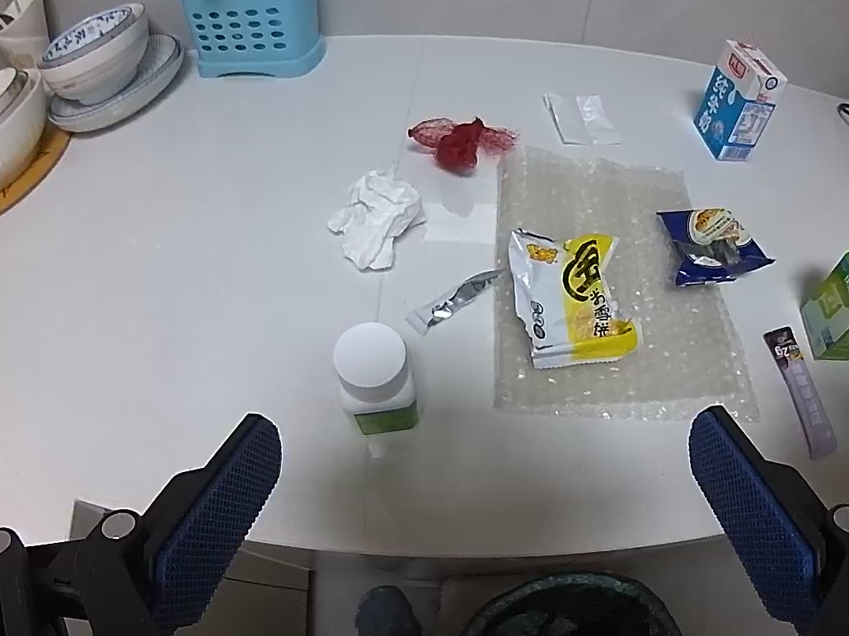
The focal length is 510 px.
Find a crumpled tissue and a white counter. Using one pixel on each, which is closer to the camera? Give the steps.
Crumpled tissue: at (377, 216), depth ≈ 35.2 cm
White counter: at (117, 316), depth ≈ 31.4 cm
Depths: 31.4 < 35.2
Answer: white counter
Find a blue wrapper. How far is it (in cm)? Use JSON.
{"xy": [710, 245], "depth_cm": 34.3}
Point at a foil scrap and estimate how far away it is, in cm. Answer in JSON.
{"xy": [452, 300], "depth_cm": 33.5}
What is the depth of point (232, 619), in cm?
48.9
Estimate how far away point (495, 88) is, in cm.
50.1
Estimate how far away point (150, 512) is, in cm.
6.7
